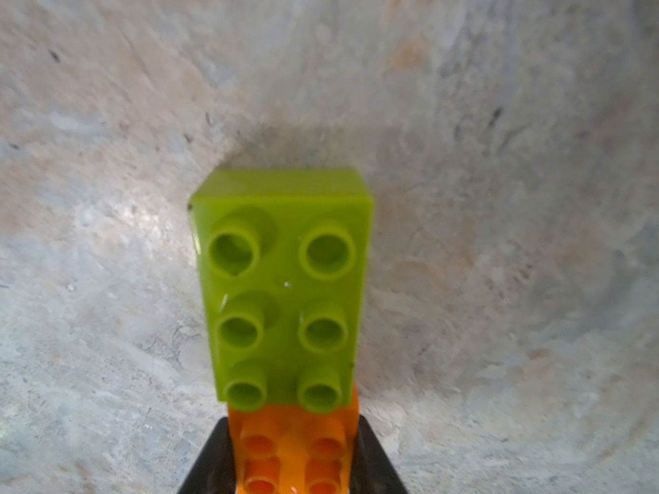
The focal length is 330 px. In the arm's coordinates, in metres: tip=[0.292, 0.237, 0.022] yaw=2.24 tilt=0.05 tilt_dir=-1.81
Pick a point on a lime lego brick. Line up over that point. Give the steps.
Lime lego brick: pixel (259, 278)
Spot straight below the gripper: (289, 428)
Gap right in the image ≈ -0.006 m
Gap up in the image ≈ 0.053 m
Image right, in the arm's axes = (cos(yaw), sin(yaw)) = (cos(2.24), sin(2.24)) = (-0.620, 0.784)
Image up, in the arm's axes = (-sin(yaw), cos(yaw)) = (-0.784, -0.620)
Move = gap right × image right + gap up × image up = -0.006 × (-0.620, 0.784) + 0.053 × (-0.784, -0.620) = (-0.038, -0.038) m
Target = tip + move = (0.292, 0.237) + (-0.038, -0.038) = (0.254, 0.199) m
Distance to move = √((-0.038)² + (-0.038)²) = 0.054 m
Lined up to begin with (within 0.02 m)? 0.054 ≥ 0.02, so no
